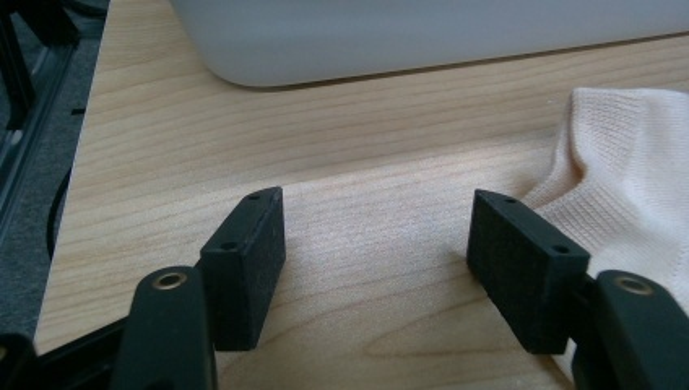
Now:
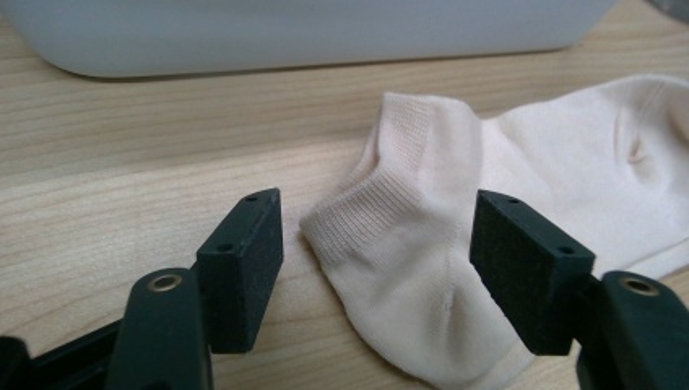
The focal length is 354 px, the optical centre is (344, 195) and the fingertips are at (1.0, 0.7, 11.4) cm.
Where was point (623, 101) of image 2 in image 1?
out of view
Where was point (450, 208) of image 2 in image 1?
[673, 227]
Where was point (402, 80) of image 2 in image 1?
[566, 72]
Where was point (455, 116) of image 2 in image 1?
[677, 112]
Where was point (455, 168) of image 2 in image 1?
[676, 177]
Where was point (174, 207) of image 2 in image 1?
[341, 218]
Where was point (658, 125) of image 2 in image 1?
out of view
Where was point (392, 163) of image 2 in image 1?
[601, 172]
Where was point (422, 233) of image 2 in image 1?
[637, 257]
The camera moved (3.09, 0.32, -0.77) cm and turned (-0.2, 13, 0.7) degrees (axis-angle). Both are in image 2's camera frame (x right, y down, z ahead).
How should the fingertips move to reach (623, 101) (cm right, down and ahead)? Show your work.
Match in image 1: out of view, so can't triangulate
Estimated depth ≈ 17.2 cm
Right of the camera = (x − centre x) × depth ÷ focal length = (623 − 344) × 17.2 ÷ 354 = 13.6 cm
Down from the camera = (y − centre y) × depth ÷ focal length = (101 − 195) × 17.2 ÷ 354 = -4.6 cm
Offset = (right, down, depth) − fingertips = (13.6, -4.6, 17.2) − (1.0, 0.7, 11.4) = (12.6, -5.3, 5.8) cm
Between the fingers? no
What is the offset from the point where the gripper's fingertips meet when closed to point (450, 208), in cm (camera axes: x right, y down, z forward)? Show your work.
Match in image 1: (673, 227)
Lens distortion: small
Corrected for the turn = (673, 227) rotated by (0.2, -13, -0.7) degrees = (548, 218)
Disparity in x = 548 − 450 = 98 px
Pixels from centre = 548 − 344 = 204 px
Depth = (focal length × move right − pixels from centre × move ahead) ÷ disparity = (354 × 3.09 − 204 × (-0.77)) ÷ 98 = (1093.86 − (-157.08)) ÷ 98 = 1250.94 ÷ 98 = 12.8 cm
Right of the camera = (x − centre x) × depth ÷ focal length = (450 − 344) × 12.8 ÷ 354 = 3.8 cm
Down from the camera = (y − centre y) × depth ÷ focal length = (208 − 195) × 12.8 ÷ 354 = 0.5 cm
Offset = (right, down, depth) − fingertips = (3.8, 0.5, 12.8) − (1.0, 0.7, 11.4) = (2.8, -0.2, 1.4) cm
Between the fingers? maybe
